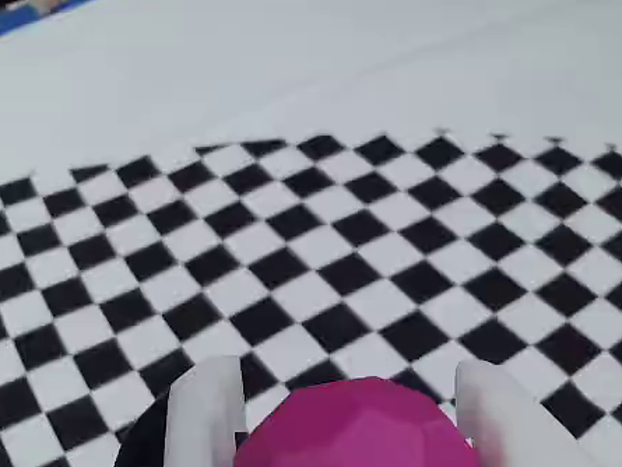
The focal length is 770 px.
**Question:** Give me the range from the camera to point 24,23. Answer in cm. Just the number.
**Answer:** 51.8

**Question:** how much deeper in the frame is point 477,92 than point 304,313
Answer in cm. Just the number.
**Answer:** 10.6

**Question:** Which of these two is further from the camera: point 446,11, point 146,252?
**Answer:** point 446,11

**Question:** Estimate depth: point 313,140. Answer in cm. Just the number.
**Answer:** 37.1

**Question:** From the camera, how far is point 502,174? Answer in cm. Just the number.
**Answer:** 34.2

